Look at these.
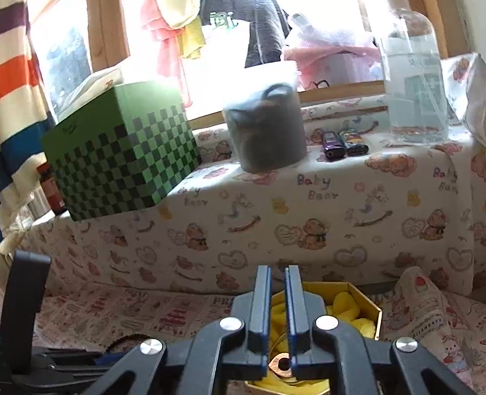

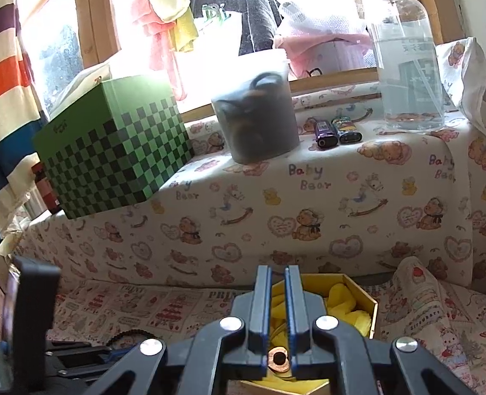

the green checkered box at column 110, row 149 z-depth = 237 millimetres
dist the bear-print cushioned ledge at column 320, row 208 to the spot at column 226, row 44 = 629 millimetres
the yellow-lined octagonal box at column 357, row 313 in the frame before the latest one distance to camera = 197 millimetres
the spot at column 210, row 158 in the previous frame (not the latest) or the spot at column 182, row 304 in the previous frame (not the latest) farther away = the spot at column 210, row 158 in the previous frame (not the latest)
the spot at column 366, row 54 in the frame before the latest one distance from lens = 340 millimetres
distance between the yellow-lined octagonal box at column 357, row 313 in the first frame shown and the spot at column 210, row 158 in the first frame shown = 277 millimetres
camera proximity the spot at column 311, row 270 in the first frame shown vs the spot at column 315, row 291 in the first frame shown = the spot at column 315, row 291 in the first frame shown
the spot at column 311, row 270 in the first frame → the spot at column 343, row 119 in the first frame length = 192 millimetres
